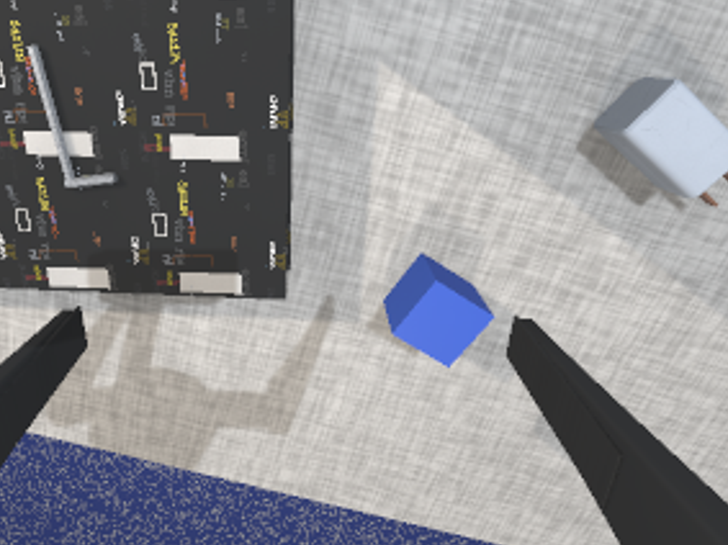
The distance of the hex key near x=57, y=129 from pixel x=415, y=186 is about 16.9 cm.
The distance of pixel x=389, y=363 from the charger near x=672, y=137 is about 17.6 cm.
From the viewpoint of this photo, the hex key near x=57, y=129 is 18.3 cm away.
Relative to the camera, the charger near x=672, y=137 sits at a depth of 22.2 cm.
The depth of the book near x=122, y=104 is 18.5 cm.
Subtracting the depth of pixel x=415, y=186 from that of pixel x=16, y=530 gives 120.8 cm.
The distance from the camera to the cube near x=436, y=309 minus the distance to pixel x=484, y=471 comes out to -9.5 cm.
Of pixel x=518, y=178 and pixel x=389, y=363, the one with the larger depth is pixel x=389, y=363.
